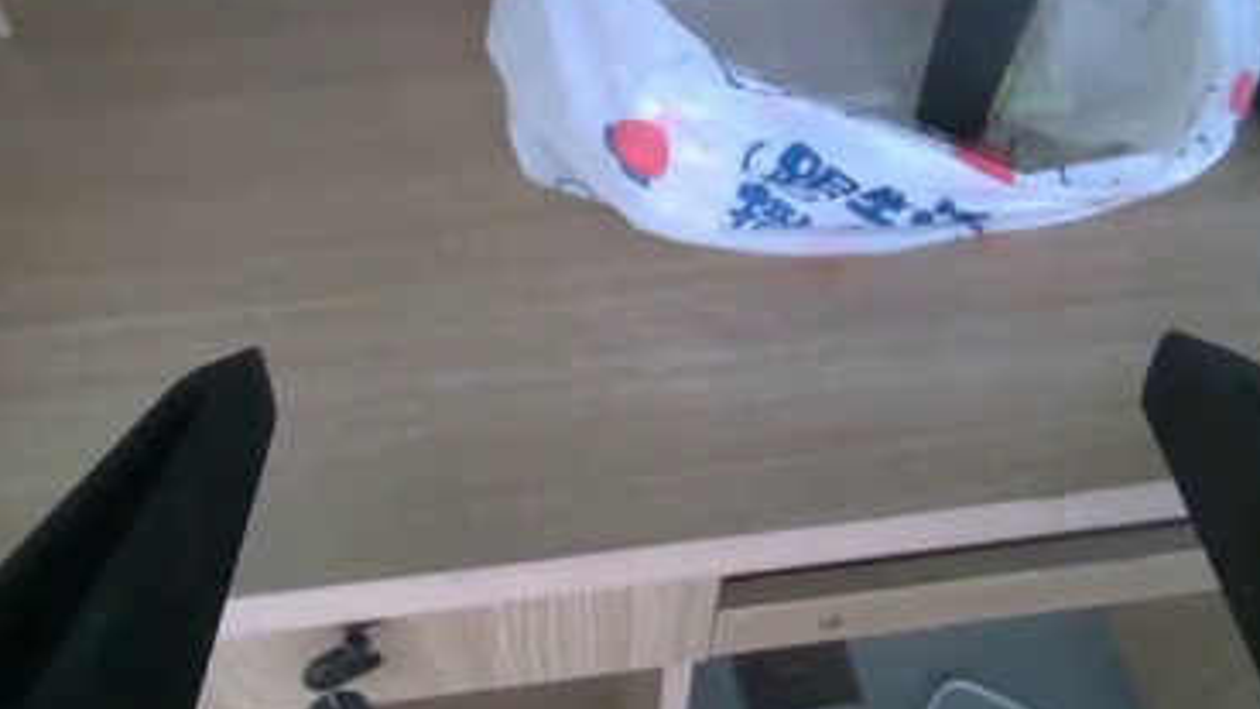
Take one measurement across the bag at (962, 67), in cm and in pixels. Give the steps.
Physical size: about 30.1 cm
Edge pixels: (492, 22), (1252, 95)
Size in pixels = sqrt((1252 - 492)^2 + (95 - 22)^2) = 763 px
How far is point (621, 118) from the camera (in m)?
0.42
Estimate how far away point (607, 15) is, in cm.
41.4
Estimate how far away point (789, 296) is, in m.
0.46
